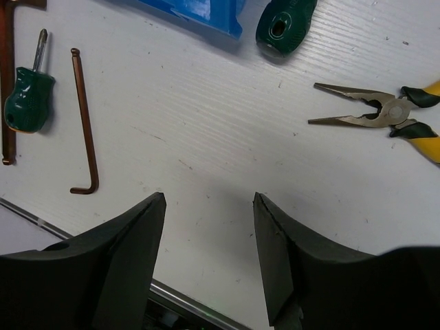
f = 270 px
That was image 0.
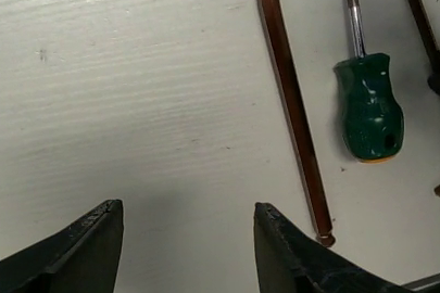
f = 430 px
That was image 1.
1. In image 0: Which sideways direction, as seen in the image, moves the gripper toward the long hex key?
left
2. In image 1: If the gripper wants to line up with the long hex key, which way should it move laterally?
right
